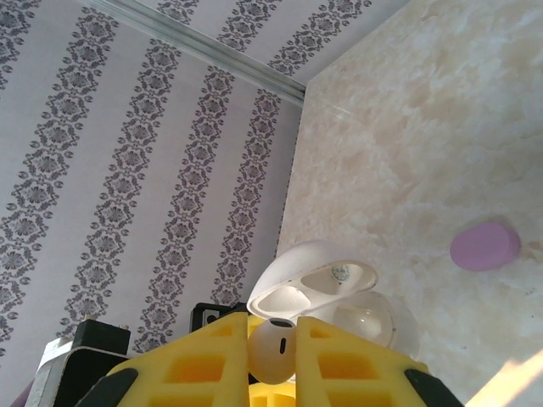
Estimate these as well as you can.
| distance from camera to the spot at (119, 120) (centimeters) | 68.4 |
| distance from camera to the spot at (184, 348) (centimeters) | 7.2 |
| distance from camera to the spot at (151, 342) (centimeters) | 66.3 |
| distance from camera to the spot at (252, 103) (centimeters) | 83.6 |
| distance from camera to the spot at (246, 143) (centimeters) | 81.5 |
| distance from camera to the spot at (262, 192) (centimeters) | 81.8 |
